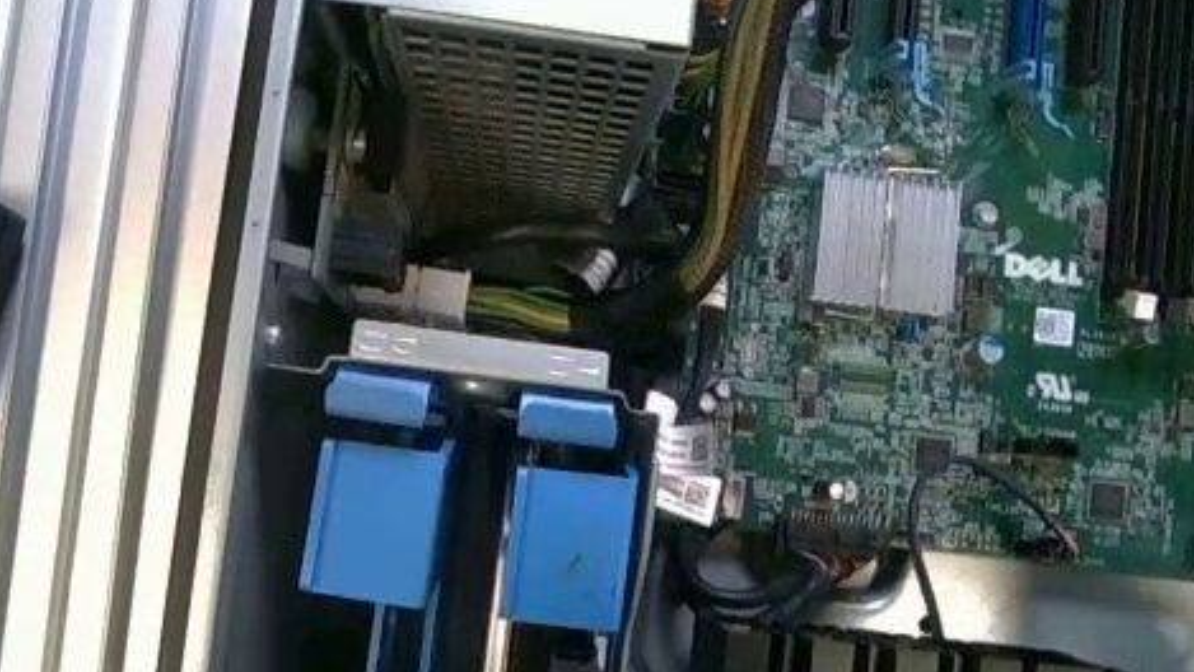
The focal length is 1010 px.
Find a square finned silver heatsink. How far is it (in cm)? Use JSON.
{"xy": [884, 225], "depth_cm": 30.7}
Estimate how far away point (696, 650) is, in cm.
25.2
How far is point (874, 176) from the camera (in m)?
0.31
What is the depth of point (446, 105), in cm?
20.5
